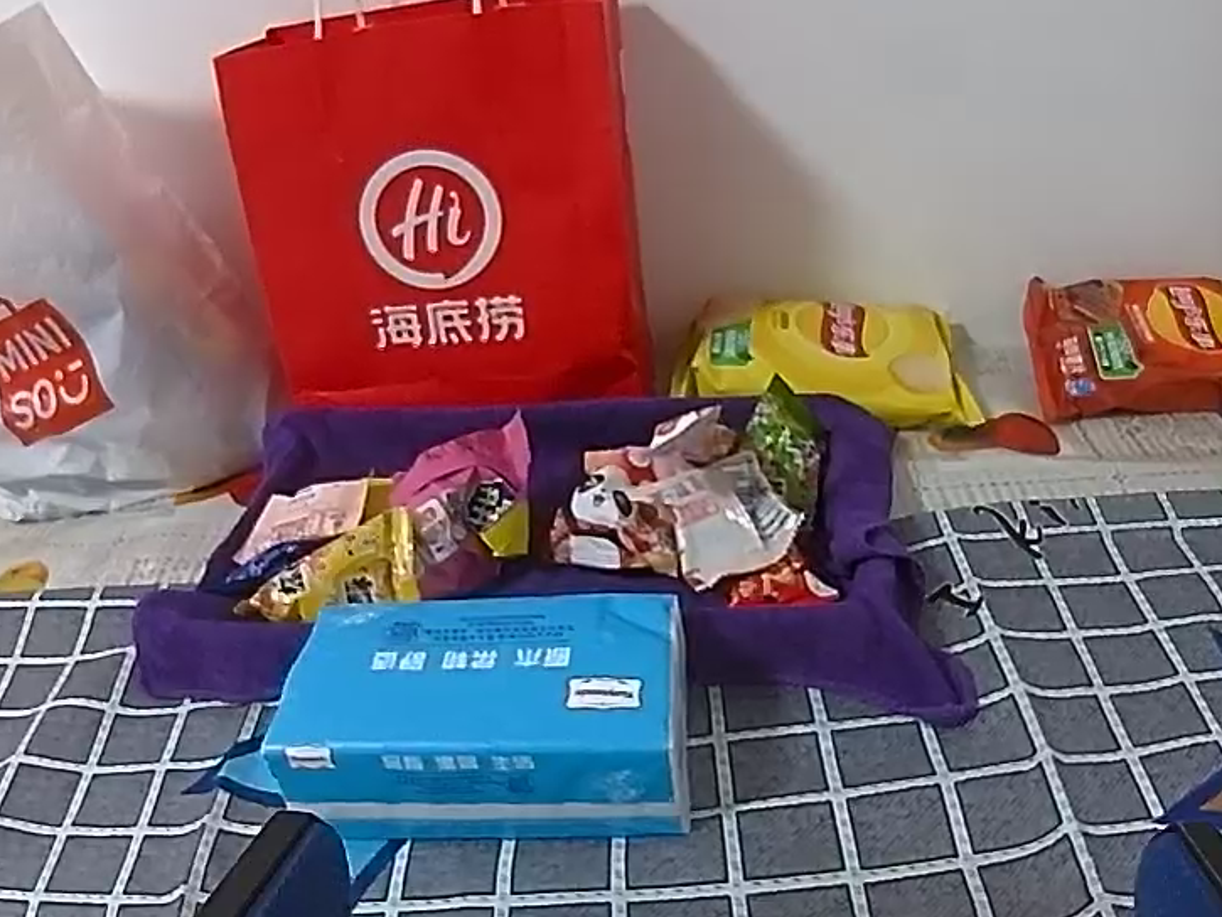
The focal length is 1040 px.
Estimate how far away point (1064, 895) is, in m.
0.34
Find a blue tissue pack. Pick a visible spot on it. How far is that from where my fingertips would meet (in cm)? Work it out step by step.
Where the fingertips would meet: at (756, 828), depth ≈ 12.9 cm
Blue tissue pack: at (493, 713), depth ≈ 35.9 cm
Forward = object depth - fingertip depth = 35.9 - 12.9 = 23.0 cm
Right of the fingertips ≈ -9.2 cm
Down from the fingertips ≈ 2.4 cm
Straight-line distance = √(forward² + right² + down²) = √(23.0² + (-9.2)² + 2.4²) = 24.9 cm
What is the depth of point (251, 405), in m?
0.61
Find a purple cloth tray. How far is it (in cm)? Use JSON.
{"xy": [858, 644], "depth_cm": 43.1}
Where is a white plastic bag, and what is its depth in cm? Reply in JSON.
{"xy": [63, 317], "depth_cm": 51.2}
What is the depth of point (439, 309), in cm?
58.1
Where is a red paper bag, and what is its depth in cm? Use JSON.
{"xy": [428, 157], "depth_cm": 52.7}
